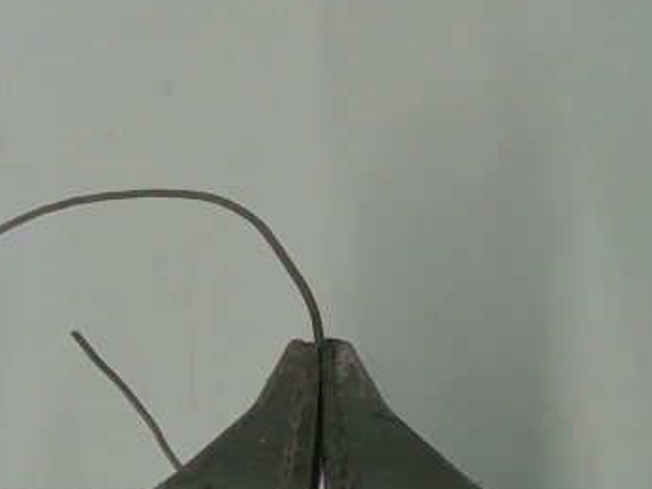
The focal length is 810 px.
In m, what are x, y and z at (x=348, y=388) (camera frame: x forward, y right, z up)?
(0.115, 0.003, -0.020)

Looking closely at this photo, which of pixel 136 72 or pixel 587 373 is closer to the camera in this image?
pixel 587 373

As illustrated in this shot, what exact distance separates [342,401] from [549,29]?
0.272 metres

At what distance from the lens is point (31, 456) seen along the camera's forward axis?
0.347m

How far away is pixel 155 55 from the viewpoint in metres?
0.426

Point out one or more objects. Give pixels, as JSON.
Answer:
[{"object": "cable", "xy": [85, 200]}]

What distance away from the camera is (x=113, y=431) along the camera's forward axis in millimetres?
336

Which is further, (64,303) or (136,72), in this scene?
(136,72)

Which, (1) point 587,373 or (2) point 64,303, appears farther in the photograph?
(2) point 64,303

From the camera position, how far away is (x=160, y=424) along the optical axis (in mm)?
330

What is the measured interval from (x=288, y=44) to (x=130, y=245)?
0.122m

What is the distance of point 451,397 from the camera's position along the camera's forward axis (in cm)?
28.8

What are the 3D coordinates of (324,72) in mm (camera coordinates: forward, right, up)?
(377, -1, 79)

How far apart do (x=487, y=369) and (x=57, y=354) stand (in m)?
0.196

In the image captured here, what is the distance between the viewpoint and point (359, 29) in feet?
1.245

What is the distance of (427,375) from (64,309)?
17.8 cm

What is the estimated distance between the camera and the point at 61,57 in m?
0.455

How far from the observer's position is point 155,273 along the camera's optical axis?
36.4cm
